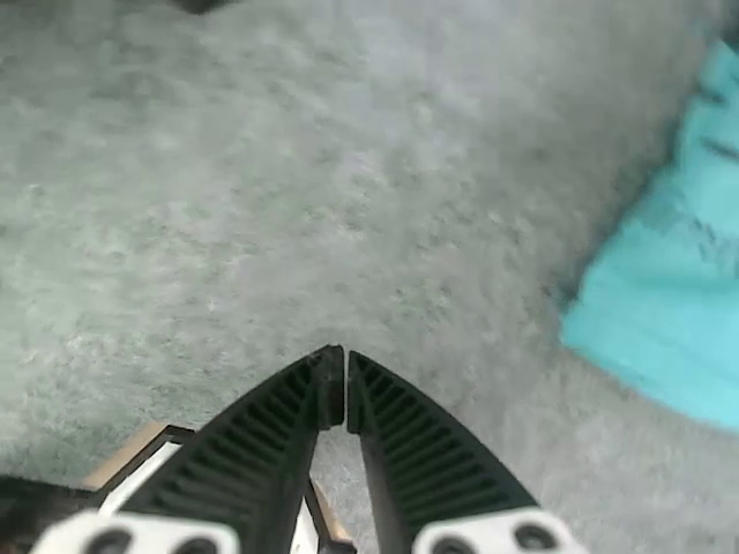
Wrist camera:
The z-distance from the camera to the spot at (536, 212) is 22.7 cm.
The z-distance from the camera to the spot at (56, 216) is 21.9 cm.
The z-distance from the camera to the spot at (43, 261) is 22.6 cm.
